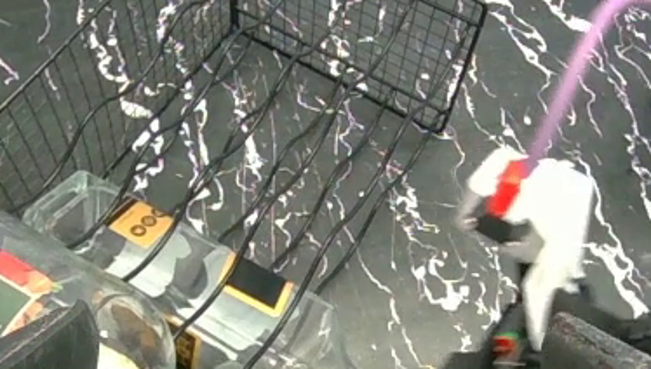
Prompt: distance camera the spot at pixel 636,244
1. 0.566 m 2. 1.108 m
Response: 1

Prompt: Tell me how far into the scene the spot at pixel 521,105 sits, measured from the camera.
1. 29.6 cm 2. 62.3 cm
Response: 2

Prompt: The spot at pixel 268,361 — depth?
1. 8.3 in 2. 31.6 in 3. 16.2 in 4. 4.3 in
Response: 3

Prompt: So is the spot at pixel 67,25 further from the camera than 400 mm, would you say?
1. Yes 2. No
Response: 1

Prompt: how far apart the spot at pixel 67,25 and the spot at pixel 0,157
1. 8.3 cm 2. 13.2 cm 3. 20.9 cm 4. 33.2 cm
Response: 2

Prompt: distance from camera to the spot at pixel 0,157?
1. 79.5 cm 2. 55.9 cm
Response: 2

